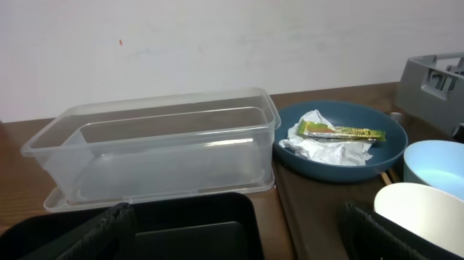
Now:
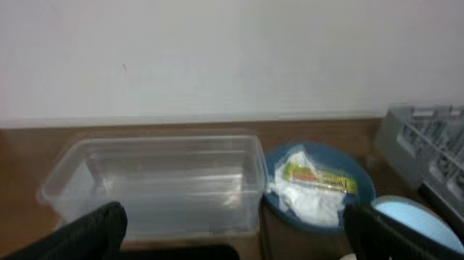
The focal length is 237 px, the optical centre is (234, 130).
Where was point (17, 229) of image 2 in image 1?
[9, 204]
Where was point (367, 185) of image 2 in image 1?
[394, 129]
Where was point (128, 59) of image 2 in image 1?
[125, 36]
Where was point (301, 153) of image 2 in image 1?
[315, 111]
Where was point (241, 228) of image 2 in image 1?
[254, 185]
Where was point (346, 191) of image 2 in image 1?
[371, 139]
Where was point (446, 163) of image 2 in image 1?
out of view
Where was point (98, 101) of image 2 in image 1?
[98, 84]
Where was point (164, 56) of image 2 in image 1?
[162, 29]
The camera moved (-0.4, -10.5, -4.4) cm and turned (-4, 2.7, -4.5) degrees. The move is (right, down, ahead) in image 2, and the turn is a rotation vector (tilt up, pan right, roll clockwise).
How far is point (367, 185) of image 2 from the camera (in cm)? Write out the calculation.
Same point in image 1: (394, 129)
Lens distortion: small
With the camera's turn undone = (394, 129) rotated by (4, -2.7, 4.5) degrees = (379, 124)
Disparity in y = 124 - 185 = -61 px
Pixels from centre = 124 - 130 = -6 px
Depth = (focal length * move down - pixels from centre * move ahead) / disparity = (237 * (-10.5) - (-6) * (-4.4)) / (-61) = (-2488.5 - 26.4) / (-61) = -2514.9 / (-61) = 41.2 cm
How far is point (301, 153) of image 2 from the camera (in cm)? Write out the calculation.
Same point in image 1: (315, 111)
Lens distortion: small
With the camera's turn undone = (315, 111) rotated by (4, -2.7, 4.5) degrees = (305, 101)
Disparity in y = 101 - 153 = -52 px
Pixels from centre = 101 - 130 = -29 px
Depth = (focal length * move down - pixels from centre * move ahead) / disparity = (237 * (-10.5) - (-29) * (-4.4)) / (-52) = (-2488.5 - 127.6) / (-52) = -2616.1 / (-52) = 50.3 cm
